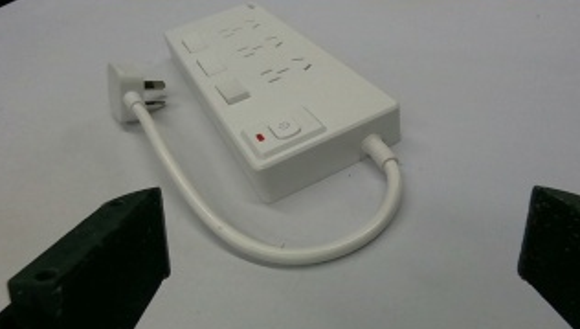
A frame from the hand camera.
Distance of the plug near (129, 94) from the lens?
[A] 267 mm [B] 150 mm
A
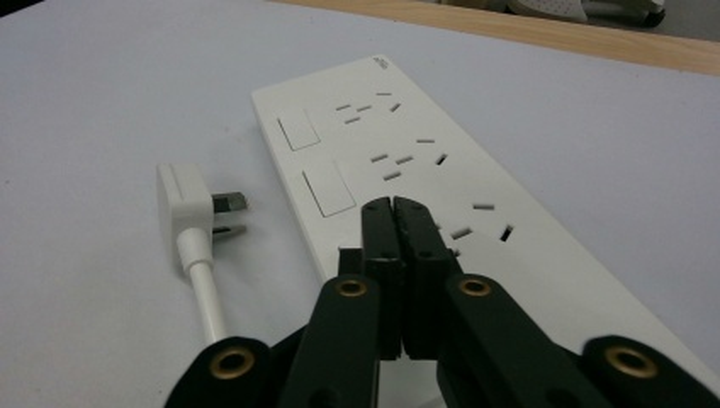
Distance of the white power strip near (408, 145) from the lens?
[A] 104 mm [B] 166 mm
B
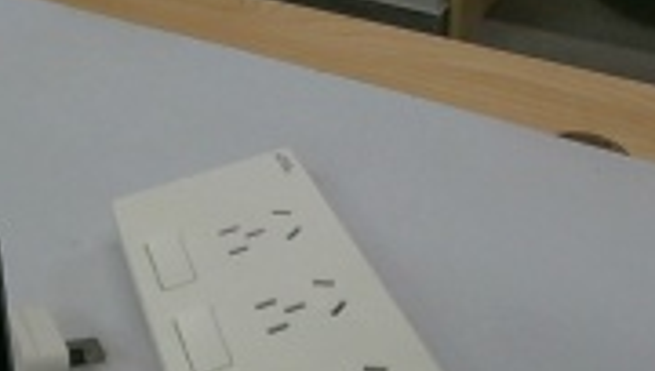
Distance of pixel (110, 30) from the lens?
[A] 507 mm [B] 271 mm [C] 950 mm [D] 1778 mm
A
